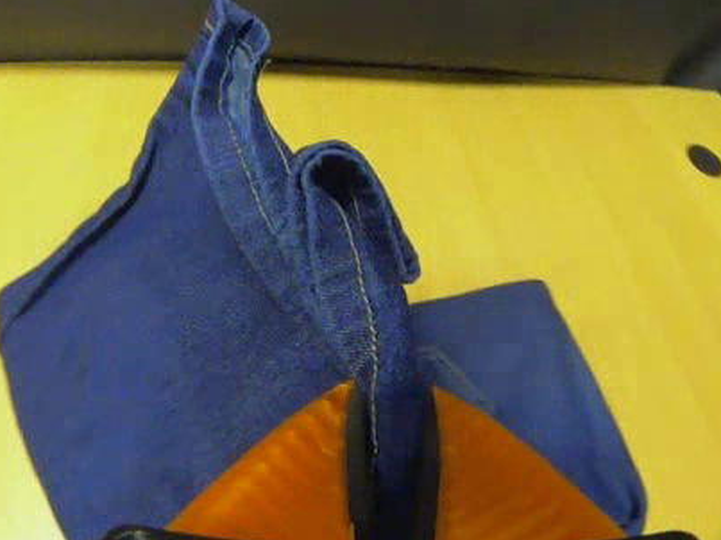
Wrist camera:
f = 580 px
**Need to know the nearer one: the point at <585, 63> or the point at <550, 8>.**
The point at <550, 8>.

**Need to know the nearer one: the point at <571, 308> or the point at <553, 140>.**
The point at <571, 308>.

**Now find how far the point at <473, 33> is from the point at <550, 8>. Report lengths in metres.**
Approx. 0.079 meters.

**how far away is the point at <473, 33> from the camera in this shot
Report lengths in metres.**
Approx. 0.477 meters.

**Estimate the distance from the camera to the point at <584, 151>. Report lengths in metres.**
Approx. 0.522 meters.

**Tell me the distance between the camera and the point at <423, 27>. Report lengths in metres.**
Approx. 0.466 meters.

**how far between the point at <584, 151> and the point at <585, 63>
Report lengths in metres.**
Approx. 0.120 meters.

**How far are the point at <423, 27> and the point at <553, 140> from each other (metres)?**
Approx. 0.179 meters.

